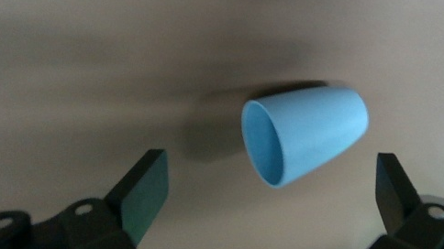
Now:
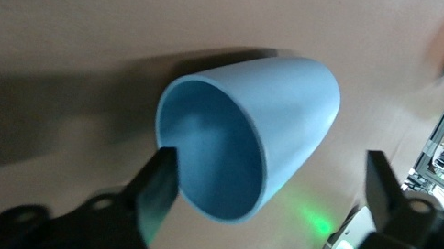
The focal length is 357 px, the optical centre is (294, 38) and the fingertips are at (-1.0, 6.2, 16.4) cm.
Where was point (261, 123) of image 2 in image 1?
[284, 132]
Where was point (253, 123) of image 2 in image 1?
[277, 131]
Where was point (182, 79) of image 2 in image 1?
[249, 102]
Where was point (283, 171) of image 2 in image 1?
[303, 165]
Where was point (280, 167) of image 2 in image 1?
[299, 161]
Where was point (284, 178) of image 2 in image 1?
[304, 170]
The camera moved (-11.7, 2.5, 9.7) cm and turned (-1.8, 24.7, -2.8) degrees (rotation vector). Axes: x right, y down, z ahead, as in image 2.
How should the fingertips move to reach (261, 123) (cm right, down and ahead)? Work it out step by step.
Same point in image 1: (284, 132)
Lens distortion: small
With the camera's turn undone = (284, 132) rotated by (1.8, -24.7, 2.8) degrees = (113, 125)
Parallax in x = 113 - 261 = -148 px
Pixels from centre = 113 - 294 = -181 px
Depth = (focal length * move right - pixels from centre * move ahead) / parallax = (357 * (-11.7) - (-181) * 9.7) / (-148) = (-4176.9 - (-1755.7)) / (-148) = -2421.2 / (-148) = 16.4 cm
Right of the camera = (x - centre x) * depth / focal length = (261 - 294) * 16.4 / 357 = -1.5 cm
Down from the camera = (y - centre y) * depth / focal length = (123 - 38) * 16.4 / 357 = 3.9 cm
From the fingertips = (right, down, depth) - fingertips = (-1.5, 3.9, 16.4) - (-1.0, 6.2, 16.4) = (-0.5, -2.3, 0.0) cm
Between the fingers? no
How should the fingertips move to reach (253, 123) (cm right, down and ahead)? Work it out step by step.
Same point in image 1: (277, 131)
Lens distortion: small
With the camera's turn undone = (277, 131) rotated by (1.8, -24.7, 2.8) degrees = (105, 125)
Parallax in x = 105 - 253 = -148 px
Pixels from centre = 105 - 294 = -189 px
Depth = (focal length * move right - pixels from centre * move ahead) / parallax = (357 * (-11.7) - (-189) * 9.7) / (-148) = (-4176.9 - (-1833.3)) / (-148) = -2343.6 / (-148) = 15.8 cm
Right of the camera = (x - centre x) * depth / focal length = (253 - 294) * 15.8 / 357 = -1.8 cm
Down from the camera = (y - centre y) * depth / focal length = (123 - 38) * 15.8 / 357 = 3.8 cm
From the fingertips = (right, down, depth) - fingertips = (-1.8, 3.8, 15.8) - (-1.0, 6.2, 16.4) = (-0.8, -2.4, -0.6) cm
Between the fingers? no
